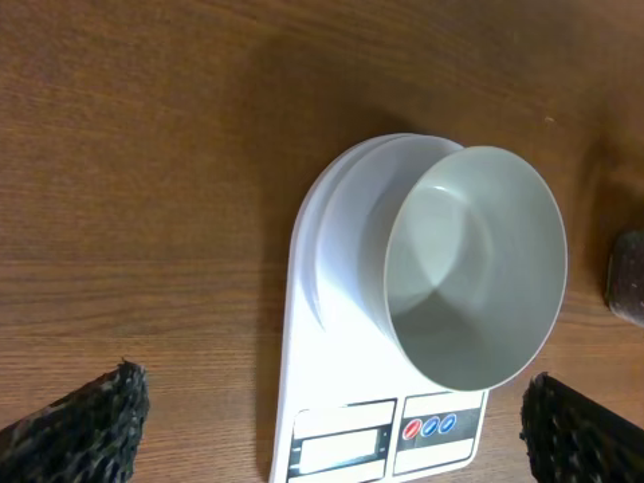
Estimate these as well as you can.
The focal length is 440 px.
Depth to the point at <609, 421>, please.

approximately 70mm

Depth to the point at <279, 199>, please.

approximately 256mm

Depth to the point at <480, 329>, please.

approximately 249mm

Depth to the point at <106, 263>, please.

approximately 221mm

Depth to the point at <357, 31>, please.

approximately 272mm

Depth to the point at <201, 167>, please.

approximately 237mm

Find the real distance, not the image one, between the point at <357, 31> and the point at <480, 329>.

approximately 197mm

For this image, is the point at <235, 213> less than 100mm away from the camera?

no

